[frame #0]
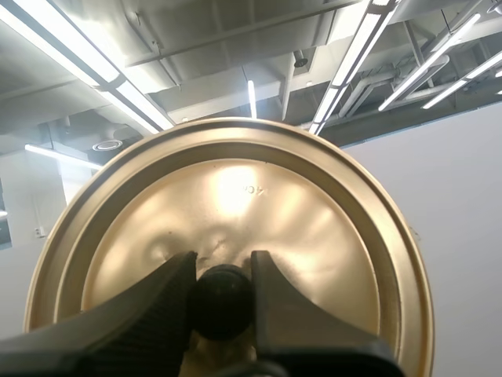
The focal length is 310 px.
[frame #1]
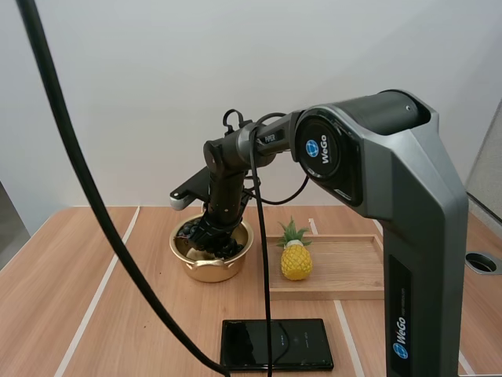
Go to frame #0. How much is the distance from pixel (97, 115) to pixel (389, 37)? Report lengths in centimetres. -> Around 327 centimetres.
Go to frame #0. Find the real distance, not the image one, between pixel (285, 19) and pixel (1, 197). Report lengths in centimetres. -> Approximately 361 centimetres.
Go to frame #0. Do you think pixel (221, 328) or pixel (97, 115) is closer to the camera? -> Pixel (221, 328) is nearer.
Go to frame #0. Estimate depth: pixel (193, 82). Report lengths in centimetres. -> 290 centimetres, roughly.
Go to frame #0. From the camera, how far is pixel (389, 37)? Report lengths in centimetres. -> It's 338 centimetres away.
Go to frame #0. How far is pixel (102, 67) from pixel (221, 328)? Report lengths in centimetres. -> 207 centimetres or so.
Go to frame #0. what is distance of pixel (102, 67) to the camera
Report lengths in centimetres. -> That's 180 centimetres.
